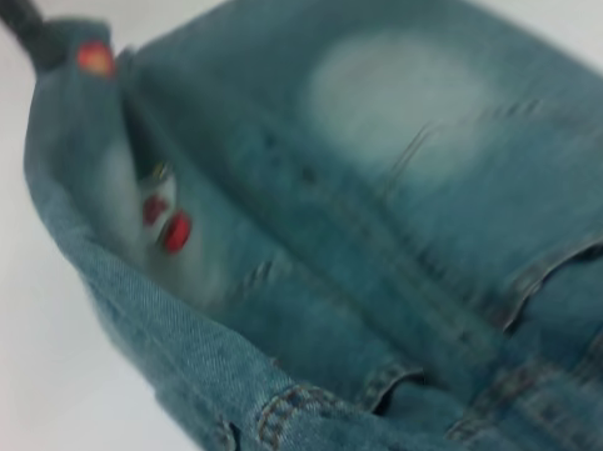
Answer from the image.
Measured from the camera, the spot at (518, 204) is 37.6 centimeters away.
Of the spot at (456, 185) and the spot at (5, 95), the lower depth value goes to the spot at (456, 185).
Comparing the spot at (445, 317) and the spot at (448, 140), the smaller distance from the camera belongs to the spot at (445, 317).
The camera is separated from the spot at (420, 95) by 45.5 centimeters.
